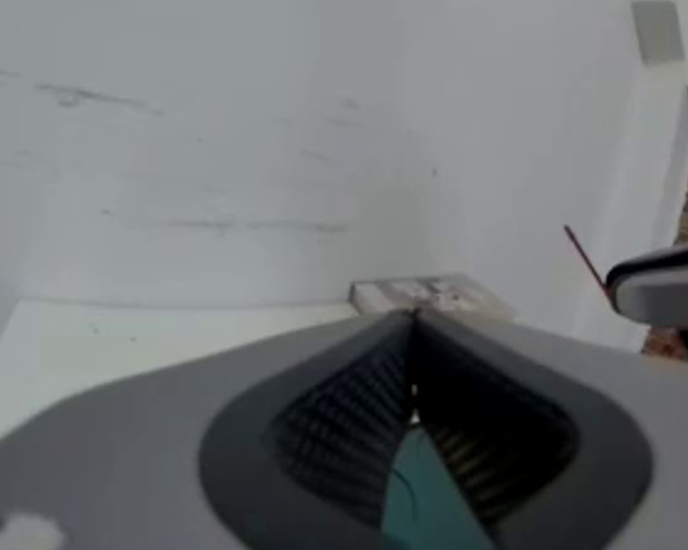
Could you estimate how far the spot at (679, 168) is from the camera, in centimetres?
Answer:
approximately 88.3 centimetres
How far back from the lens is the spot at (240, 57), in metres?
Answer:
approximately 0.421 metres
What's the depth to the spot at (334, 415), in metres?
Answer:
approximately 0.084 metres
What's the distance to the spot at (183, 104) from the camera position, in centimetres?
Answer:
approximately 42.5 centimetres
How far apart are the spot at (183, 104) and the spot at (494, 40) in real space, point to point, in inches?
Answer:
approximately 22.1 inches
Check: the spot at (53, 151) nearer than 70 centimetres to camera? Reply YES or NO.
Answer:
YES
